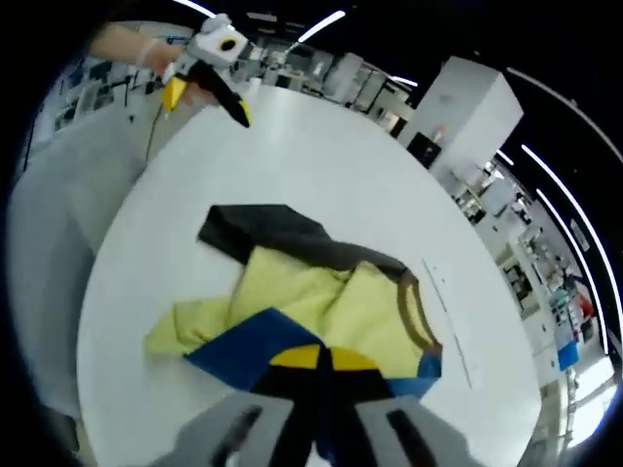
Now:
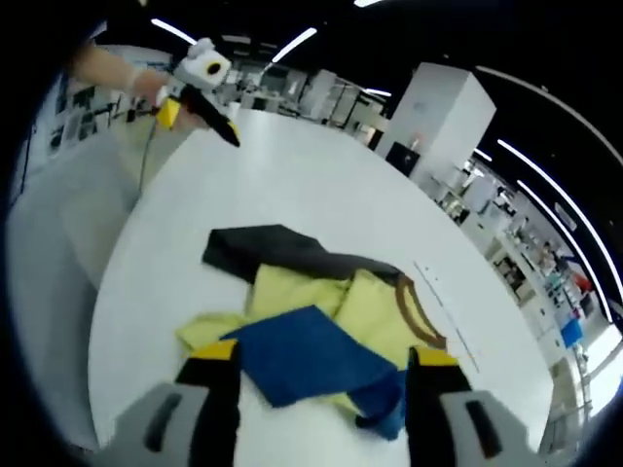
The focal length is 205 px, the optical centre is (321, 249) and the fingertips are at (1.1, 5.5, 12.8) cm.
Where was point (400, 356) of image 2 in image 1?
[391, 361]
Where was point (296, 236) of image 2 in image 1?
[300, 219]
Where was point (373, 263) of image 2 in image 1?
[378, 256]
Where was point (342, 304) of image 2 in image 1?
[337, 296]
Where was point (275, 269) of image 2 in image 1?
[272, 253]
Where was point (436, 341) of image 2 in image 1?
[432, 347]
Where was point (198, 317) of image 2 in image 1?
[175, 306]
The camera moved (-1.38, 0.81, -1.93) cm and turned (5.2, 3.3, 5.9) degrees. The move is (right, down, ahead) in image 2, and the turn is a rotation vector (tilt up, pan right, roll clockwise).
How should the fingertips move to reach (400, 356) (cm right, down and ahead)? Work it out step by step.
In image 1: (391, 361)
Lens distortion: too large to triangulate
Estimated depth ≈ 24.0 cm
Right of the camera ≈ 11.0 cm
Down from the camera ≈ 14.8 cm
From the fingertips = (right, down, depth) - fingertips = (11.0, 14.8, 24.0) - (1.1, 5.5, 12.8) = (9.9, 9.3, 11.2) cm
Between the fingers? no
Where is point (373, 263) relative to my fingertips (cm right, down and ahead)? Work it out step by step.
In image 1: (378, 256)
Lens distortion: small
With the camera's turn undone = (378, 256) rotated by (-5.2, -3.3, -5.9) degrees = (367, 269)
Parallax in x = 367 - 373 = -6 px, too small to triangulate
Estimated depth ≈ 33.2 cm
Right of the camera ≈ 8.6 cm
Down from the camera ≈ 2.2 cm
From the fingertips = (right, down, depth) - fingertips = (8.6, 2.2, 33.2) - (1.1, 5.5, 12.8) = (7.5, -3.3, 20.4) cm
Between the fingers? no
